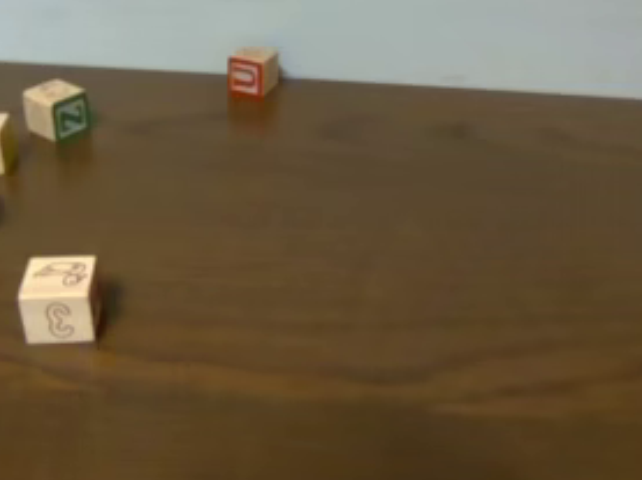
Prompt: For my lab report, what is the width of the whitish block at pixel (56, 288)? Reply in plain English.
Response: It measures about 3.4 centimeters.

